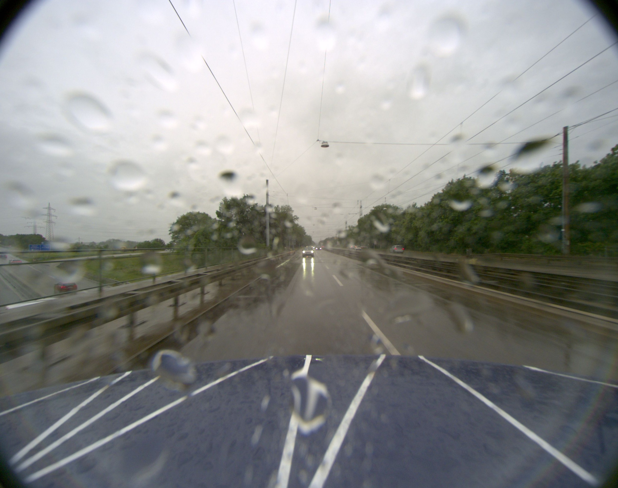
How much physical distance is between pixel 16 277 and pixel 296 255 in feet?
104

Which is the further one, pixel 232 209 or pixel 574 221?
pixel 232 209

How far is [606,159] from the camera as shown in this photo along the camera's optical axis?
69.0ft

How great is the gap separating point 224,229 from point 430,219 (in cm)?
3670

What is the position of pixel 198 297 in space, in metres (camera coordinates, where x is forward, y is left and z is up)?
(6.65, 3.43, -1.57)

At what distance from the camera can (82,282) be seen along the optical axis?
636 centimetres

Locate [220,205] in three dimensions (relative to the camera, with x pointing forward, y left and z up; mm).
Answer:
(36769, 15160, 6995)

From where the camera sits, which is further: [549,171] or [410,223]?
[410,223]

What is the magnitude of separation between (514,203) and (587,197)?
6167mm

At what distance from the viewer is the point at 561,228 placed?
2133 cm

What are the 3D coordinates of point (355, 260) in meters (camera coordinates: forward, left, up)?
(20.27, -4.21, -1.33)

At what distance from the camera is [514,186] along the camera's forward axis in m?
27.1

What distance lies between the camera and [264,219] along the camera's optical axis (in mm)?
45124

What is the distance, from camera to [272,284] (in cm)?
943

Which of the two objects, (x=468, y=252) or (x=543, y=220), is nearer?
(x=543, y=220)

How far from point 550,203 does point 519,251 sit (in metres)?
7.91

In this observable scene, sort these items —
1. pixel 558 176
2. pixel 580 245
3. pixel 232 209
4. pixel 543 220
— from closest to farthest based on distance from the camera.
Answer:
1. pixel 580 245
2. pixel 543 220
3. pixel 558 176
4. pixel 232 209

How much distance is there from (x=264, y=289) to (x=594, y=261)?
1039 inches

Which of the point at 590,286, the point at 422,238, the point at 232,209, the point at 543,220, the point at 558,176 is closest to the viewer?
the point at 590,286

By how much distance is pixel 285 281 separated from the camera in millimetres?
10082

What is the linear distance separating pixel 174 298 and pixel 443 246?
138ft

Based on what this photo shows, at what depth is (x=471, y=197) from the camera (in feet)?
115

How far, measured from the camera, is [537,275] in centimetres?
961
